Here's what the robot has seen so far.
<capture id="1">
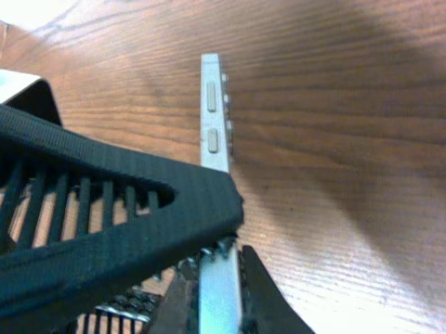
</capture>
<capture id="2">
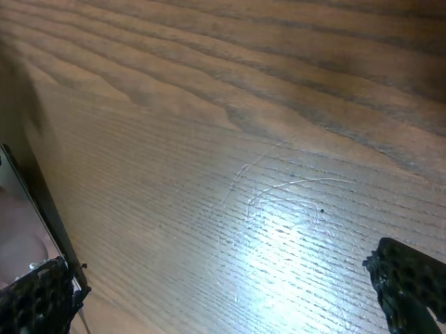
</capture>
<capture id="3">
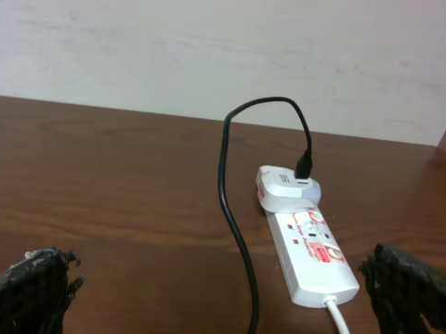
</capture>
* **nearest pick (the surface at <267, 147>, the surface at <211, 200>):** The surface at <211, 200>
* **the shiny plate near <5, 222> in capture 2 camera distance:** 286 millimeters
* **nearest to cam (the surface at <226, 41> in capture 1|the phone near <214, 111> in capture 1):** The phone near <214, 111> in capture 1
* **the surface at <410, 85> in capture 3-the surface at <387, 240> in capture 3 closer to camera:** The surface at <387, 240> in capture 3
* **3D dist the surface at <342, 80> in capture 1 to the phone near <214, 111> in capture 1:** 128 millimeters
